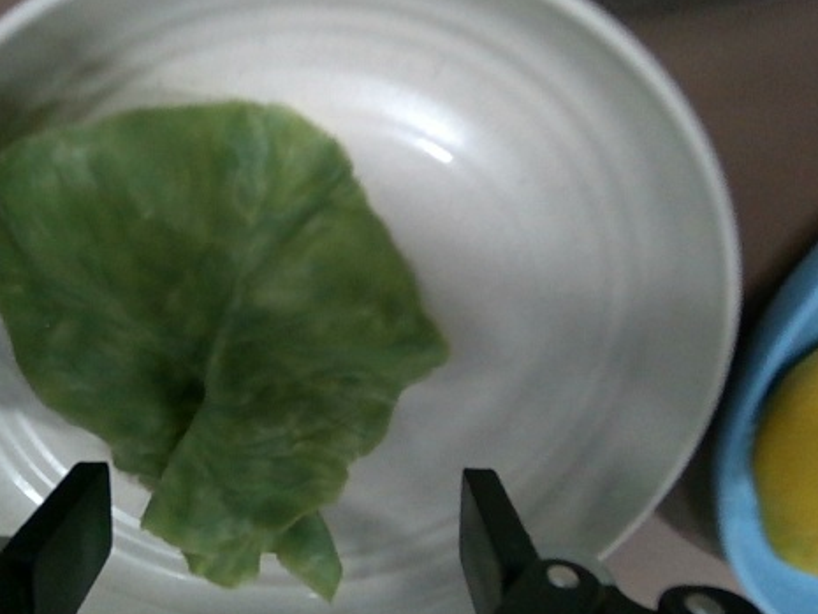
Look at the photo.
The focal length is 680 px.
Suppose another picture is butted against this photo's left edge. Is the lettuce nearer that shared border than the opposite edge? Yes.
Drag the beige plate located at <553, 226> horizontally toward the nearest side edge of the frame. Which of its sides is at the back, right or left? Left.
